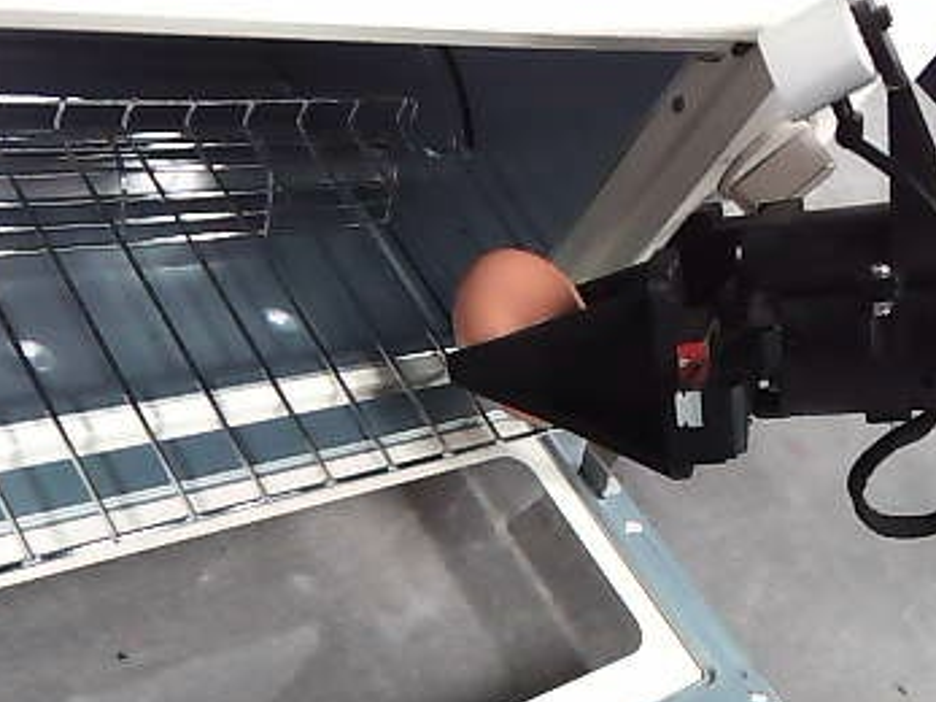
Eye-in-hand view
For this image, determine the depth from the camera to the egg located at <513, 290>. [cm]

Roughly 39.2 cm.

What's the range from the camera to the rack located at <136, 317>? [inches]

Roughly 17.1 in.

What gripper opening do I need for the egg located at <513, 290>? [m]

Roughly 0.037 m.

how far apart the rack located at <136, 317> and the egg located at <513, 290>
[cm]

Roughly 13.7 cm.

